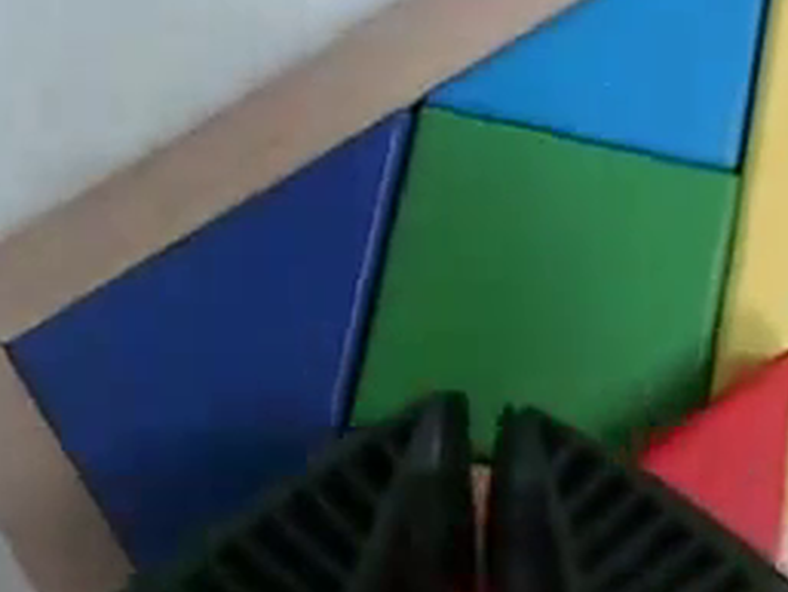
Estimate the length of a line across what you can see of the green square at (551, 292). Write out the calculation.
True span ≈ 3.7 cm
Endpoints: (387, 260), (711, 325)
Apparent span = √((711 − 387)² + (325 − 260)²) = 330 px
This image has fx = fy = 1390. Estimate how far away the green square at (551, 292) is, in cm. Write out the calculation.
Distance = focal length × true span ÷ apparent span = 1390 × 3.7 ÷ 330 = 15.6 cm
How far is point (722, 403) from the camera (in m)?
0.144
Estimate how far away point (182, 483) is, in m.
0.149
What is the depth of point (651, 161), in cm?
15.8
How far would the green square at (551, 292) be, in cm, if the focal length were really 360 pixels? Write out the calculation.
Distance = focal length × true span ÷ apparent span = 360 × 3.7 ÷ 330 = 4.0 cm
